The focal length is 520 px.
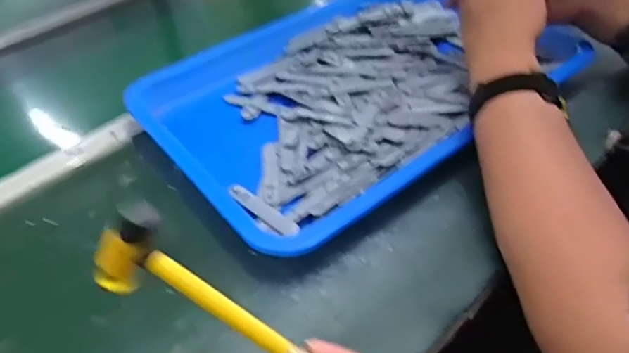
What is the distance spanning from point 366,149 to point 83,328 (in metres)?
0.30

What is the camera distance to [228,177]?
53.2 cm

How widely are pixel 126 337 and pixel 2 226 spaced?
0.640 ft

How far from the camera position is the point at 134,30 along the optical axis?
4.394ft

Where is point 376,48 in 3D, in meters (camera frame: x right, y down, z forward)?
(0.080, -0.166, 0.676)

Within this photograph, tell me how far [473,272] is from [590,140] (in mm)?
227

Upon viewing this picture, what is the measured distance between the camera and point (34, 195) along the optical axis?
0.54 metres

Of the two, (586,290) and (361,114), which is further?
(361,114)

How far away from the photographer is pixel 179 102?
0.62m

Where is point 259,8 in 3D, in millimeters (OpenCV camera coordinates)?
(-254, -785, 2438)

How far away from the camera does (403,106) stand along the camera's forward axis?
0.56 metres

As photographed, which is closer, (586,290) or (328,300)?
(586,290)

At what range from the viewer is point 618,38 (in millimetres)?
579

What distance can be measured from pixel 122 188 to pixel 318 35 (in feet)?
1.09

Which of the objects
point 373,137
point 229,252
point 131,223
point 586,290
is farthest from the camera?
point 373,137

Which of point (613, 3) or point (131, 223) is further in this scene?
point (613, 3)

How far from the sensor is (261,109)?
1.998ft

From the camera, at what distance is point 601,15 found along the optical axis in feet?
1.90

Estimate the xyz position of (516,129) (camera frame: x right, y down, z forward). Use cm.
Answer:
(17.2, -4.0, 44.5)

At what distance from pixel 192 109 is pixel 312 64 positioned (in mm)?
159

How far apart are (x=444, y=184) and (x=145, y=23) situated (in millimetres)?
1092

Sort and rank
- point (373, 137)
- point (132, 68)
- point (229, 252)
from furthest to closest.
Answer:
point (132, 68)
point (373, 137)
point (229, 252)

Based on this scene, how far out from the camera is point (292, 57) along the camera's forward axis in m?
0.68
